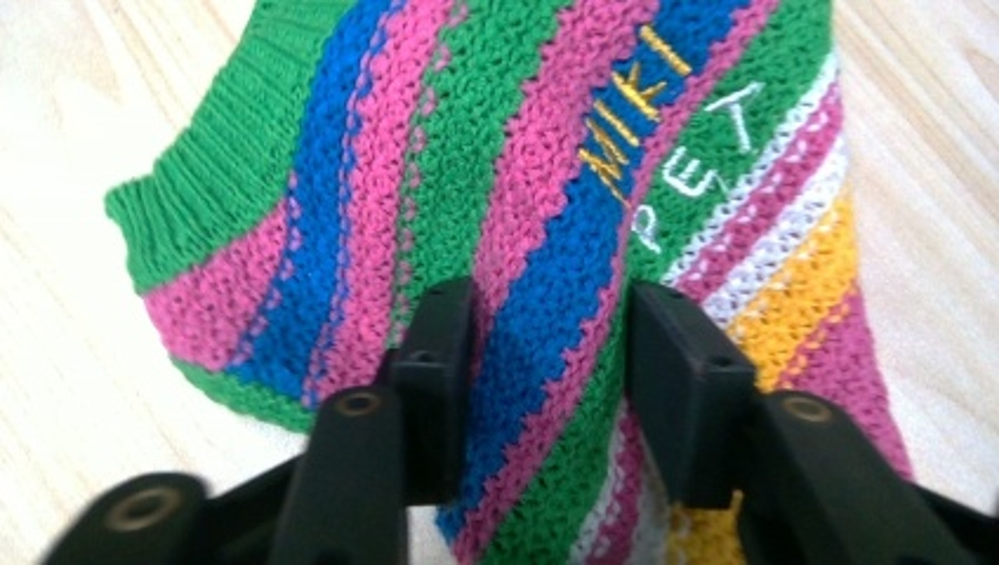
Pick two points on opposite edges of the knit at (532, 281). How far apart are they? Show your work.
True size ≈ 13.6 cm
Endpoints: (135, 281), (856, 281)
Size in pixels = 856 - 135 = 721 px
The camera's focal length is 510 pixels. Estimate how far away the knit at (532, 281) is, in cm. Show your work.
Depth = focal length · true size / size in pixels = 510 · 13.6 / 721 = 9.6 cm
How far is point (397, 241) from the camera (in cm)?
9.5
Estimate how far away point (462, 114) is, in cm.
9.3
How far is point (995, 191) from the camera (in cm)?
11.5
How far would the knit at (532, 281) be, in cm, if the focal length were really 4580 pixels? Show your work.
Depth = focal length · true size / size in pixels = 4580 · 13.6 / 721 = 86.4 cm
